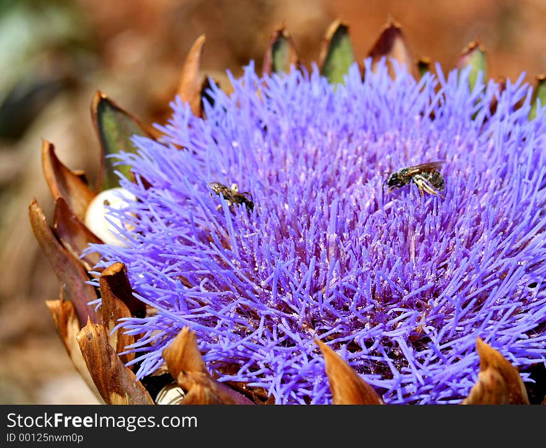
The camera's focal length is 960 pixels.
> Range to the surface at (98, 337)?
0.153 metres.
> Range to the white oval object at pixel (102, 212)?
0.187 metres.
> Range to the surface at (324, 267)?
0.155 metres.
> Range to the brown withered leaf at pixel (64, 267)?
0.175 metres.
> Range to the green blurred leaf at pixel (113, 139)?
0.195 metres.
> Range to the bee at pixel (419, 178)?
0.162 metres.
